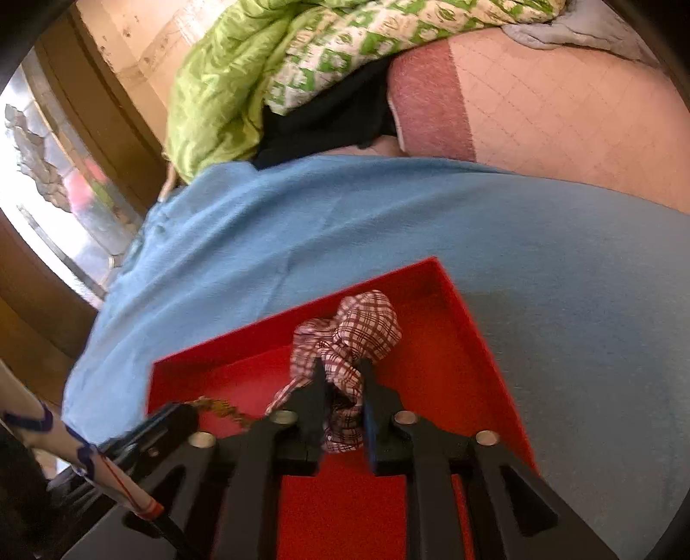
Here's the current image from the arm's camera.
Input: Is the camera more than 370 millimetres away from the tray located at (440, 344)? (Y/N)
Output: N
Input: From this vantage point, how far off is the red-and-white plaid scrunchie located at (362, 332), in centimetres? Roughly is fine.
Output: about 13 centimetres
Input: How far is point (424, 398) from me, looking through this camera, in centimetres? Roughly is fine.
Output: about 14 centimetres
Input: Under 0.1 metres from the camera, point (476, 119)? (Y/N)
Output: N
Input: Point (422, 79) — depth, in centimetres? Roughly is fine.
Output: about 23 centimetres
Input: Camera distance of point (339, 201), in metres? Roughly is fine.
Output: about 0.28 metres
